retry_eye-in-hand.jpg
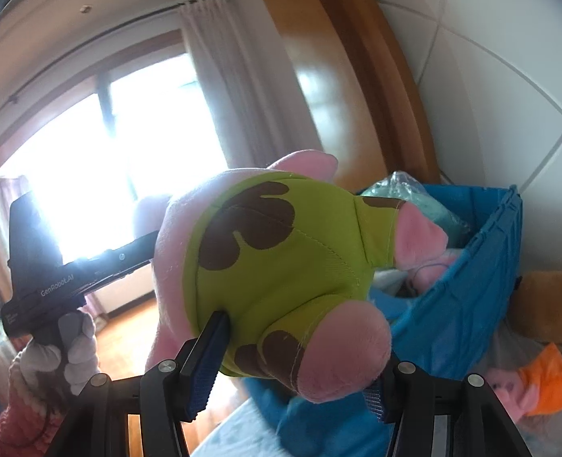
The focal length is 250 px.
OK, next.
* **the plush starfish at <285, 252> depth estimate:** 10.7cm
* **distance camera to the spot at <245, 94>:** 126.6cm
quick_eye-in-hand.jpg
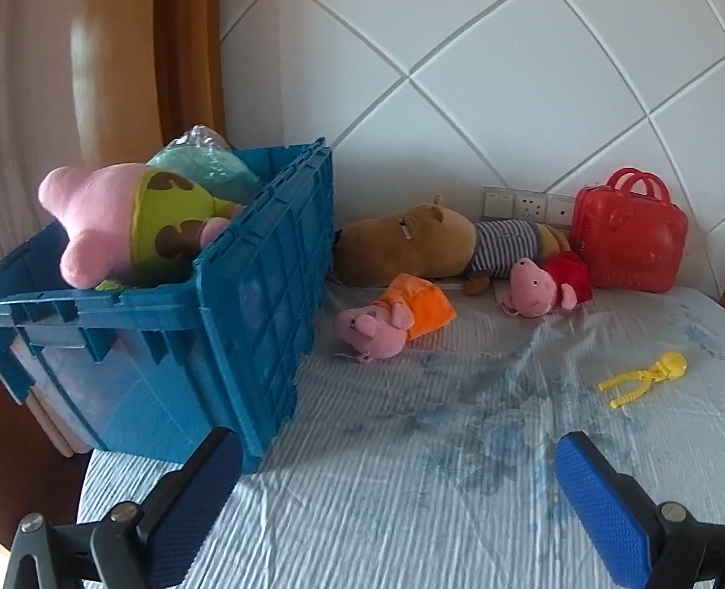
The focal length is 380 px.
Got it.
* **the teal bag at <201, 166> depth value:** 52.6cm
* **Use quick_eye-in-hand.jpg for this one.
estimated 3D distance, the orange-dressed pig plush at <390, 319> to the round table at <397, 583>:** 38.3cm
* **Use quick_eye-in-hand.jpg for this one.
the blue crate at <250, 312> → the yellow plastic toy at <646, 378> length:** 62.8cm
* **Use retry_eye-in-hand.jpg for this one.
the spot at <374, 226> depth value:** 11.8cm
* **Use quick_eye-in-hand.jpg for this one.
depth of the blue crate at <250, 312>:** 31.3cm
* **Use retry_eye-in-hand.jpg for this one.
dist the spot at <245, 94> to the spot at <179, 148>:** 52.0cm
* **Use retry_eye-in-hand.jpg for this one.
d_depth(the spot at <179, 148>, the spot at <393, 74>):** 87.5cm
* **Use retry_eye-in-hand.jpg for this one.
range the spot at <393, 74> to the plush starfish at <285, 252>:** 66.1cm
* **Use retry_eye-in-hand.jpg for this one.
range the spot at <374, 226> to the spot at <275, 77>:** 145.1cm
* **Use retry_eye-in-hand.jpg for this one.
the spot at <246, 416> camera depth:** 42.6cm
